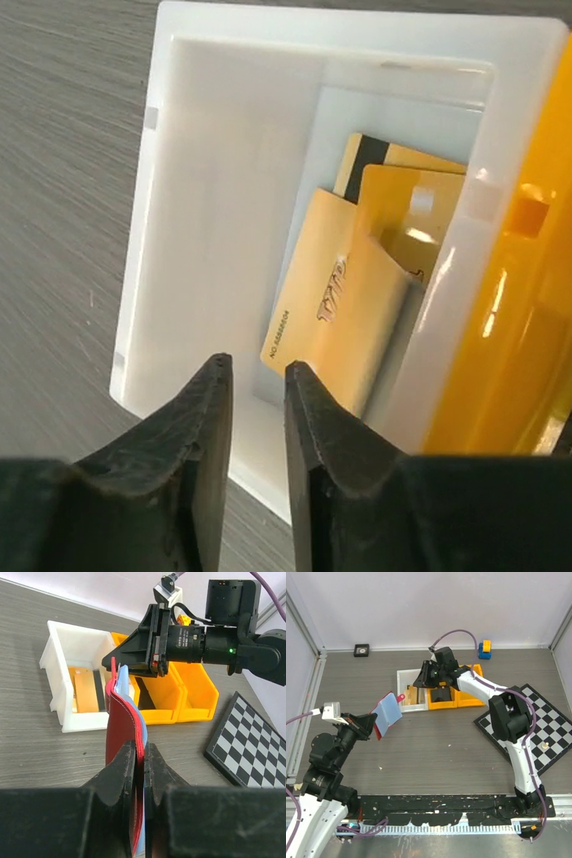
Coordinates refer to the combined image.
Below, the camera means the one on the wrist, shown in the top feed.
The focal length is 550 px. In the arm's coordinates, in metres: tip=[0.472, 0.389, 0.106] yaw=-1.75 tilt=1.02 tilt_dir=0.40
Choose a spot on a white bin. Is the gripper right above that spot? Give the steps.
White bin: pixel (211, 188)
Going straight down, the gripper lands at: (393, 336)
Gap right in the image ≈ -0.048 m
Gap up in the image ≈ 0.053 m
Image right, in the arm's axes = (cos(yaw), sin(yaw)) = (cos(-1.75), sin(-1.75)) = (-0.178, -0.984)
Image up, in the arm's axes = (-sin(yaw), cos(yaw)) = (0.984, -0.178)
Move = gap right · image right + gap up · image up = -0.048 · (-0.178, -0.984) + 0.053 · (0.984, -0.178) = (0.061, 0.038) m
Target = tip + move = (0.472, 0.389) + (0.061, 0.038) = (0.533, 0.427) m
Distance to move = √(0.061² + 0.038²) = 0.072 m
Lined up (within 0.02 m)? 0.072 ≥ 0.02, so no
